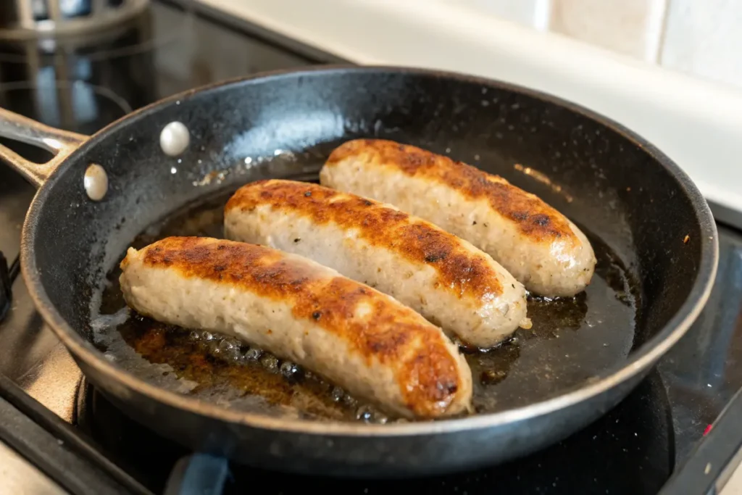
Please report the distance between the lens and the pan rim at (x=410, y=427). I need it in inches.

approx. 14.3 in

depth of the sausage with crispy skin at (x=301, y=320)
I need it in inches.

approx. 17.4 in

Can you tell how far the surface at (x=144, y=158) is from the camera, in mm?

approx. 554 mm

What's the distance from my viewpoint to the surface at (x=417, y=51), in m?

approx. 0.660 m

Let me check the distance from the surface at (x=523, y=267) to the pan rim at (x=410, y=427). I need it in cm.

approx. 14.3 cm

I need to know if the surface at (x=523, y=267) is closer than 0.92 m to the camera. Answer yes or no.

yes

